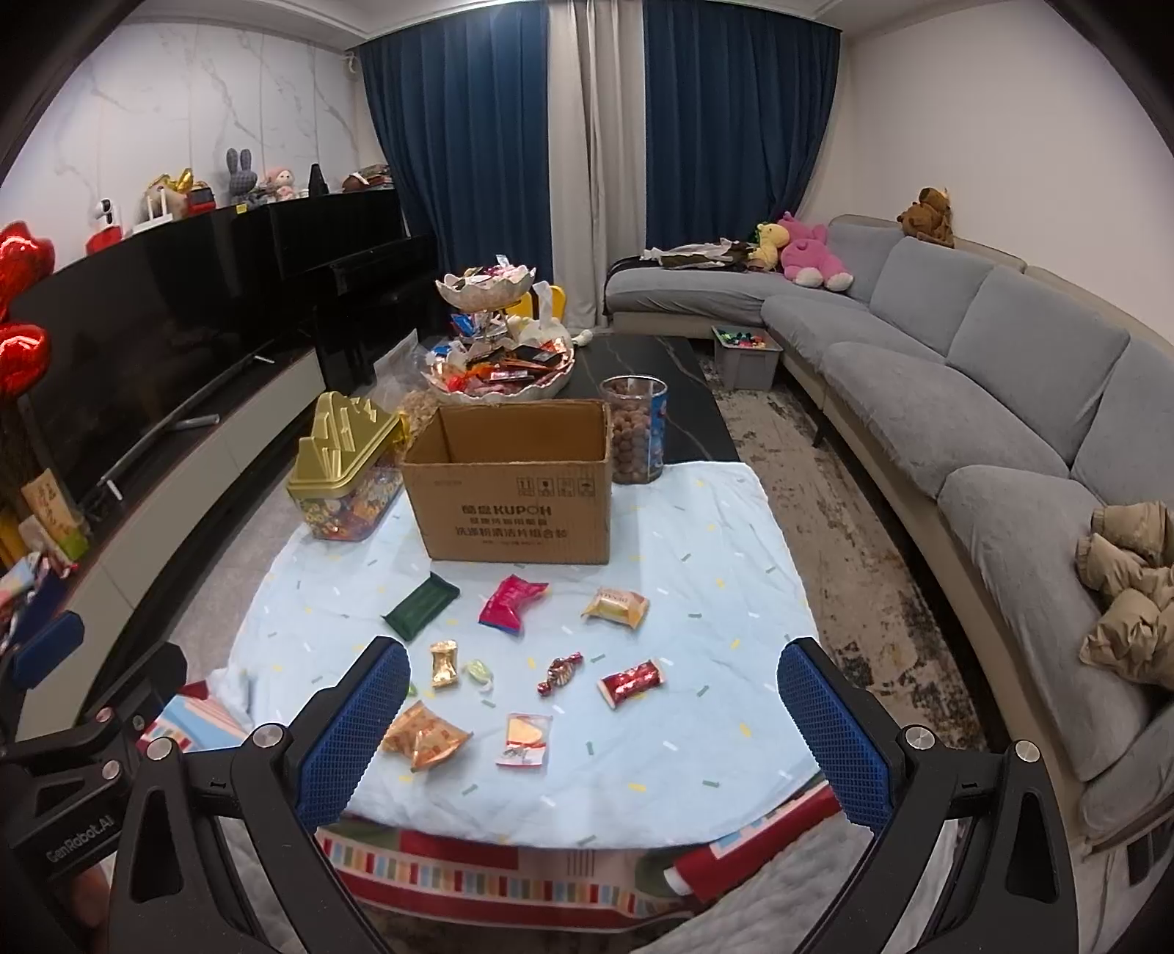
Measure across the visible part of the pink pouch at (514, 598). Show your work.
Actual span ≈ 6.2 cm
Endpoints: (497, 629), (526, 580)
Span in the image = √((526 - 497)² + (629 - 580)²) = 57 px
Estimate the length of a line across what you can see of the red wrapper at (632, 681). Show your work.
Actual span ≈ 6.0 cm
Endpoints: (602, 696), (659, 668)
Span in the image = √((659 - 602)² + (696 - 668)²) = 64 px
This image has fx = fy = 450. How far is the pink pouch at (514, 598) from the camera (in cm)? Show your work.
Distance = focal length × actual span / span in the image = 450 × 6.2 / 57 = 48.9 cm
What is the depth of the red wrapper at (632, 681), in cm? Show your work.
Distance = focal length × actual span / span in the image = 450 × 6.0 / 64 = 42.2 cm
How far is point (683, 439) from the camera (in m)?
0.780
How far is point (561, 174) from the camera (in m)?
2.136
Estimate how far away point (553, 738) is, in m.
0.372
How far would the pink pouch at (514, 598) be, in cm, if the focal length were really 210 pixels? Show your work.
Distance = focal length × actual span / span in the image = 210 × 6.2 / 57 = 22.8 cm
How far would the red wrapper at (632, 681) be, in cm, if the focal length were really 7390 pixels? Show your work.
Distance = focal length × actual span / span in the image = 7390 × 6.0 / 64 = 692.8 cm
